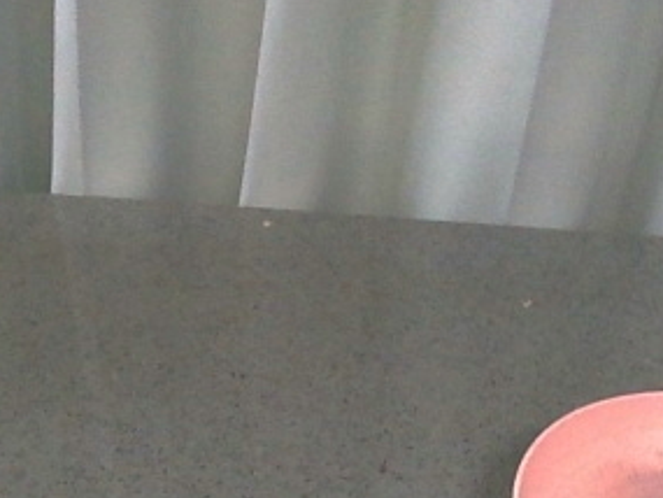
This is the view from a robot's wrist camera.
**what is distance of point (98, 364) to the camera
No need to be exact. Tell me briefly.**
Depth: 54 cm.

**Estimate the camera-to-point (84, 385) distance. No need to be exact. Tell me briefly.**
52 cm, roughly.

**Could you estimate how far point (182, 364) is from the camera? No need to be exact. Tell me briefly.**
It's 55 cm away.

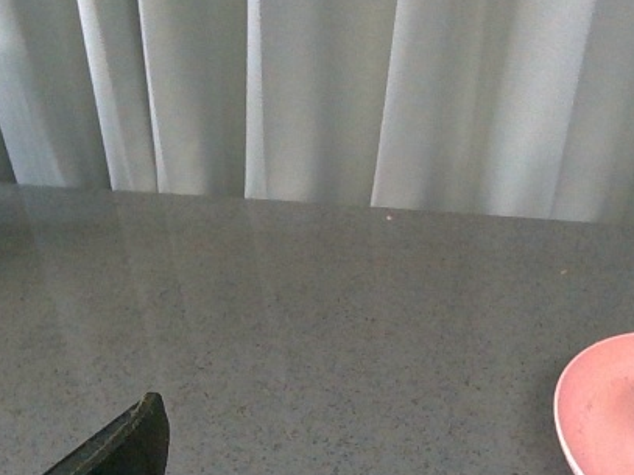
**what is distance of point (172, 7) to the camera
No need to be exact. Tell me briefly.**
Depth: 67 cm.

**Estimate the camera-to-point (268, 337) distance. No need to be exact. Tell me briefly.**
53 cm, roughly.

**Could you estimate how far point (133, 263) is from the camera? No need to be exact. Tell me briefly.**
It's 65 cm away.

